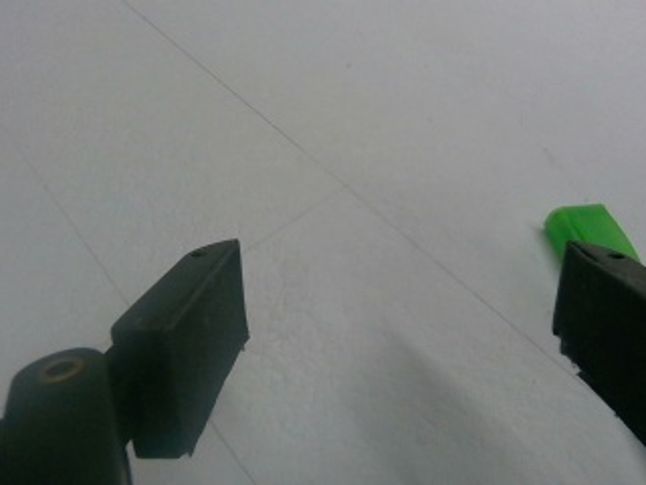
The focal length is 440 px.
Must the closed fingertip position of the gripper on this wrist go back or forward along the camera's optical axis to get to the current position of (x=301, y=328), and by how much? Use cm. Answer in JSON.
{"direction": "forward", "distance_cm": 3.9}

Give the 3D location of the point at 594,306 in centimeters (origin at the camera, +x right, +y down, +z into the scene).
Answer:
(5.2, 1.2, 8.0)

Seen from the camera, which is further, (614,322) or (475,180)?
(475,180)

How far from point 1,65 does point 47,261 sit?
0.134 metres

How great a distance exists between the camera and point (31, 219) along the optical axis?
0.586ft

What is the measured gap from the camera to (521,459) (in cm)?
12.4

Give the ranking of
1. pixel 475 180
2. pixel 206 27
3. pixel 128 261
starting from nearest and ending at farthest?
1. pixel 128 261
2. pixel 475 180
3. pixel 206 27

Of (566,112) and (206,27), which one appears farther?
(206,27)

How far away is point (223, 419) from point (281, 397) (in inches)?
0.71

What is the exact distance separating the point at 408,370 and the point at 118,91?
192 mm

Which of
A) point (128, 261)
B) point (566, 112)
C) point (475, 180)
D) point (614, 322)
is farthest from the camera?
point (566, 112)

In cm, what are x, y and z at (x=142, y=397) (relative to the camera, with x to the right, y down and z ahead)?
(-2.8, 2.4, 7.0)

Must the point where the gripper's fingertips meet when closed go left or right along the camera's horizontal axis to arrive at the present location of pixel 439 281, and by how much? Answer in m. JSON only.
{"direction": "right", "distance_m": 0.025}

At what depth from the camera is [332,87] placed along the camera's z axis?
0.740 feet

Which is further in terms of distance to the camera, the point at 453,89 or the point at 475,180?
the point at 453,89

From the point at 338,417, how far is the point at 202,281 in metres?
0.074

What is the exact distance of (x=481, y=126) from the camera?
0.684 feet

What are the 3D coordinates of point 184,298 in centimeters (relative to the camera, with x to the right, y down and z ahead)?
(-2.3, 0.9, 7.6)

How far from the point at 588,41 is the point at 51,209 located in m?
0.300

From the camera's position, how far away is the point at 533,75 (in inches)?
9.17

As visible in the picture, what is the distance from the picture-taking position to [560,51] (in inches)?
9.73

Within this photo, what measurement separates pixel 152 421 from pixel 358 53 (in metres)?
0.222

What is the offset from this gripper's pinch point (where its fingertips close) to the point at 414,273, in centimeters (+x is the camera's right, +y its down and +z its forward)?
(1.6, 0.3, 5.0)

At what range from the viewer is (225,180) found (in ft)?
0.620

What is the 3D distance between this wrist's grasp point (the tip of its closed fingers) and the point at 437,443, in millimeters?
56

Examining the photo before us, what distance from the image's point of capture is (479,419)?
0.429ft

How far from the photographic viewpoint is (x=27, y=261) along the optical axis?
0.550ft
